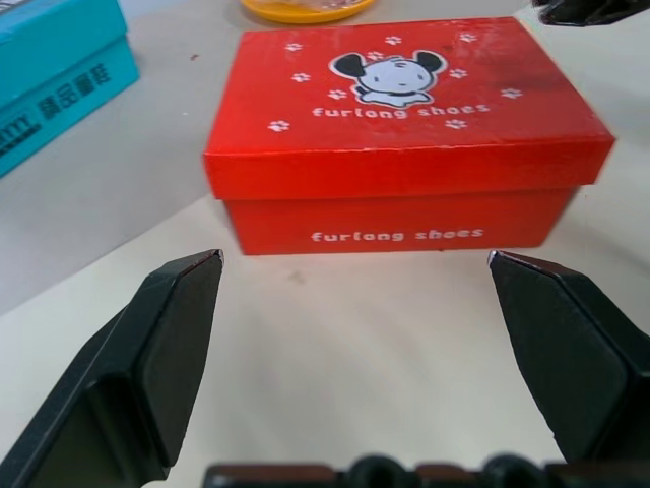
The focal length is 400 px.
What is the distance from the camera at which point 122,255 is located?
0.268 metres

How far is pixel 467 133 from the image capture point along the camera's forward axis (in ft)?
0.650

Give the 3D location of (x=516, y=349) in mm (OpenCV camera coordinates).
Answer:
(44, 24, 91)

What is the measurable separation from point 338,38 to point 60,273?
24.7 cm

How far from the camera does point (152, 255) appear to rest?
26.6 cm

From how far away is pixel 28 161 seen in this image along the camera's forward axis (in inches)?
13.67

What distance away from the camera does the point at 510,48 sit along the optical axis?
252mm

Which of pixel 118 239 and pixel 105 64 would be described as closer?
pixel 118 239

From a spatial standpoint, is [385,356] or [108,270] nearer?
[385,356]

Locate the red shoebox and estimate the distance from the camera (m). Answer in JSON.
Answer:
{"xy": [406, 122], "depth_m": 0.209}

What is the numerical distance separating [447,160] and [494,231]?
66 mm

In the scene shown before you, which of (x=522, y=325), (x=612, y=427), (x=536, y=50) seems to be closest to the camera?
(x=612, y=427)

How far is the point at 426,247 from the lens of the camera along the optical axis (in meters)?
0.250

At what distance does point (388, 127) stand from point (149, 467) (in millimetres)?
183

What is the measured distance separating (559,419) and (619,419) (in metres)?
0.013

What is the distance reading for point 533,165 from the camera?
0.199m

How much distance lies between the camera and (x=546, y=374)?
7.8 cm

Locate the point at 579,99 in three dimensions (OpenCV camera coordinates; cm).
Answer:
(13.5, -7.8, 21.0)
